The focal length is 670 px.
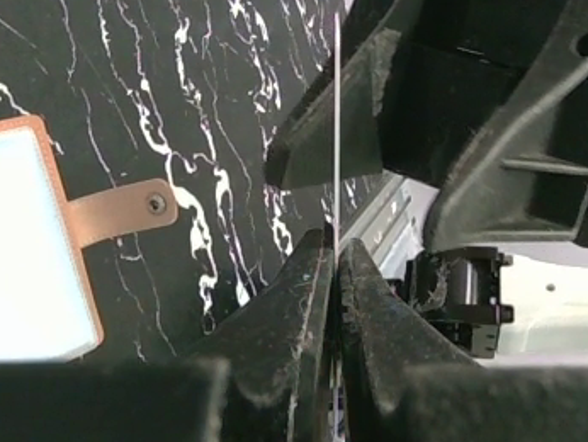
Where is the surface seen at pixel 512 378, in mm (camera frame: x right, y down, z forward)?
(11, 8, 34)

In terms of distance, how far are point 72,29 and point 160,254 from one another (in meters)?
0.128

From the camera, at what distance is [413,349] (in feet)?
0.278

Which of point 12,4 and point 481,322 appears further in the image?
point 481,322

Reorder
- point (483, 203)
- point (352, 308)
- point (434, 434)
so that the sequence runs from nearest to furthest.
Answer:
point (434, 434) < point (352, 308) < point (483, 203)

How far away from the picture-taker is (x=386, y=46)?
21.8 centimetres

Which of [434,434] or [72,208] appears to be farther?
[72,208]

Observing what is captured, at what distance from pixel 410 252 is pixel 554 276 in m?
0.313

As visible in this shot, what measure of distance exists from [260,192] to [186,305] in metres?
0.125

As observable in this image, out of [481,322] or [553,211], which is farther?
[481,322]

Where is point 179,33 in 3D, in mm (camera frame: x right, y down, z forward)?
(-72, -118, 417)

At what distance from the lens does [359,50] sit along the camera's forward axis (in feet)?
0.683

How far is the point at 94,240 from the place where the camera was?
0.308 meters

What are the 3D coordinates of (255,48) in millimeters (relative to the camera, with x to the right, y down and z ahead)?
(-29, -133, 508)

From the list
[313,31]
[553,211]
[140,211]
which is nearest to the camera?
[553,211]

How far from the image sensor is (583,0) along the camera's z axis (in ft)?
0.635

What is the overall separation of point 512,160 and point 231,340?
0.124m

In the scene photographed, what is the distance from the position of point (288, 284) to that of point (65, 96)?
0.249 meters

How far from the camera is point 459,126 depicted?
240 mm

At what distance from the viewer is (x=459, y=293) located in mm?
486

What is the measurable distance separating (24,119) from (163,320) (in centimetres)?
14.4

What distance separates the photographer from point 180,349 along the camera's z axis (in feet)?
1.280

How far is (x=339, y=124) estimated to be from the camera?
20.6 cm
